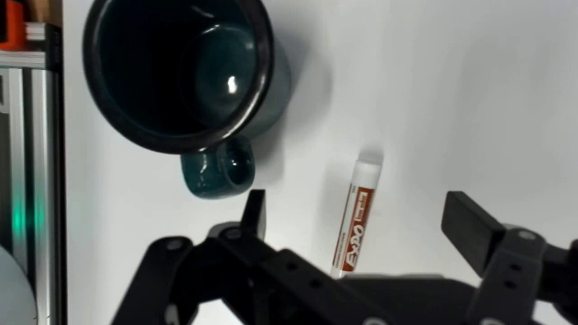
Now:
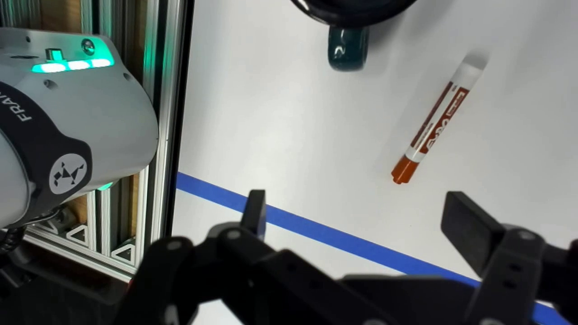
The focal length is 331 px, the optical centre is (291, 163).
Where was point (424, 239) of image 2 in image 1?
out of view
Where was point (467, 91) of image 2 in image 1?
[370, 190]
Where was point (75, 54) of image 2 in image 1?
out of view
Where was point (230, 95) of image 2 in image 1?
[118, 247]
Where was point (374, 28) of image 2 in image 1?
[256, 141]
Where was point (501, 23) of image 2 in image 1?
[380, 117]
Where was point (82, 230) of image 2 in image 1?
out of view
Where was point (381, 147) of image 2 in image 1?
hidden
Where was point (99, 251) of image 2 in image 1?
out of view
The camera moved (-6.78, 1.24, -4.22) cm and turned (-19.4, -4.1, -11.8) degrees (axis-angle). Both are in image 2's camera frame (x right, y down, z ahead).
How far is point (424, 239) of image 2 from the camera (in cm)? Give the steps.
In image 1: out of view, so can't triangulate
Estimated depth ≈ 34.8 cm
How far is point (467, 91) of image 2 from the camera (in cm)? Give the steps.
In image 1: (370, 190)
Lens distortion: small
Corrected for the turn = (370, 190) rotated by (19.4, 4.1, 11.8) degrees = (402, 95)
Shift in x = 402 − 467 = -65 px
Pixels from centre = 402 − 291 = 111 px
Depth = (focal length × move right − pixels from centre × move ahead) ÷ shift = (331 × (-6.78) − 111 × (-4.22)) ÷ (-65) = (-2244.18 − (-468.42)) ÷ (-65) = -1775.76 ÷ (-65) = 27.3 cm
